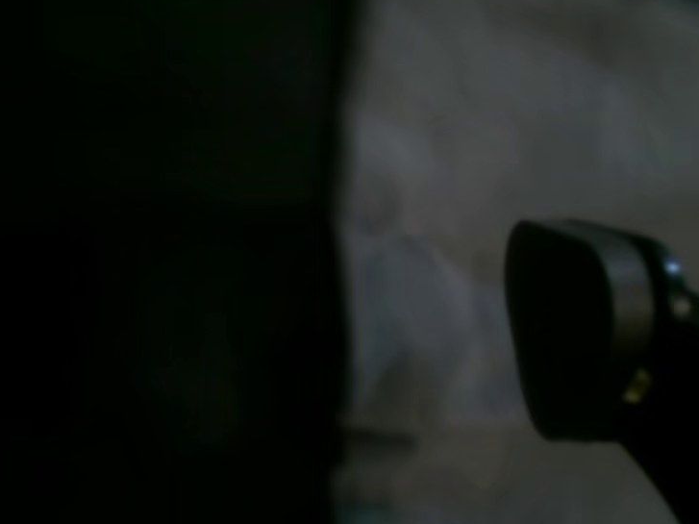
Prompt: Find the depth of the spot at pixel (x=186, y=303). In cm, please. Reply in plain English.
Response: Measured from the camera, the spot at pixel (x=186, y=303) is 14.3 centimeters away.

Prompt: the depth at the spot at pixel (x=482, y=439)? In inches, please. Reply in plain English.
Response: The distance between the lens and the spot at pixel (x=482, y=439) is 6.4 inches.

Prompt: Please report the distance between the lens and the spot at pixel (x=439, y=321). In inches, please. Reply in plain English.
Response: The z-distance from the camera to the spot at pixel (x=439, y=321) is 6.2 inches.

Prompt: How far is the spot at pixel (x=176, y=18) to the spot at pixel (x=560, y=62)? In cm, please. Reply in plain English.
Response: Taking depth into account, the spot at pixel (x=176, y=18) and the spot at pixel (x=560, y=62) are 10.9 centimeters apart.

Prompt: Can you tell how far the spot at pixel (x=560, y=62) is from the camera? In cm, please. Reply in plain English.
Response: The estimated depth of the spot at pixel (x=560, y=62) from the camera is 15.8 centimeters.

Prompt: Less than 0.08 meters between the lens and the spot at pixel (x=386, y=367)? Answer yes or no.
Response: no

